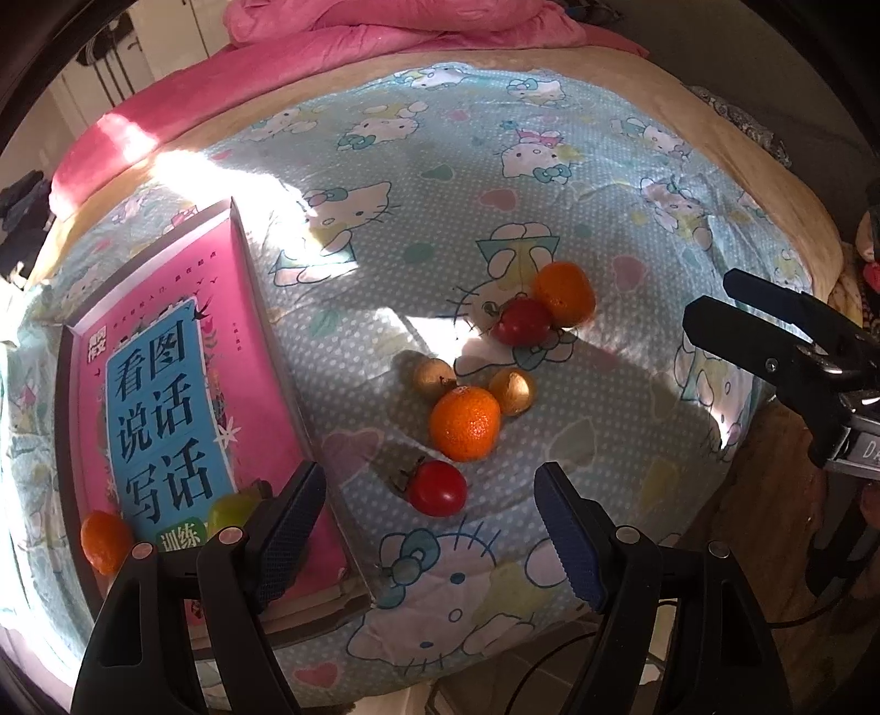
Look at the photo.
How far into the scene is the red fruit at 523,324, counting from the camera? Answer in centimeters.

18.9

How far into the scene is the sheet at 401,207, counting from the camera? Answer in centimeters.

24.9

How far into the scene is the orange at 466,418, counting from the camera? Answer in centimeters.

15.9

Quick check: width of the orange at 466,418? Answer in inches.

1.4

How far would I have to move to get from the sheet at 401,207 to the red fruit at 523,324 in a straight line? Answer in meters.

0.145

